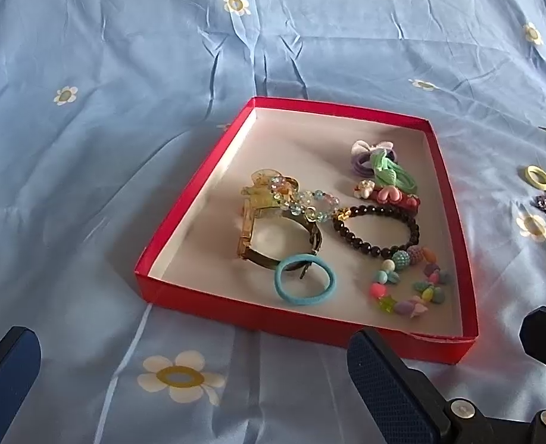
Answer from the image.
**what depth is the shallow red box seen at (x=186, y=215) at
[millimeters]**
277mm.

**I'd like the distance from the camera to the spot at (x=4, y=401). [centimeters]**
6.5cm.

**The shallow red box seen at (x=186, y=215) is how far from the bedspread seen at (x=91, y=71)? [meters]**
0.438m.

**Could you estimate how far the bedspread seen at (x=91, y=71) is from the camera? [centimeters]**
54.0cm.

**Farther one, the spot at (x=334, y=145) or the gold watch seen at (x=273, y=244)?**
The spot at (x=334, y=145).

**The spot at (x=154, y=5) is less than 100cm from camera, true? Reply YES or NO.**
YES.

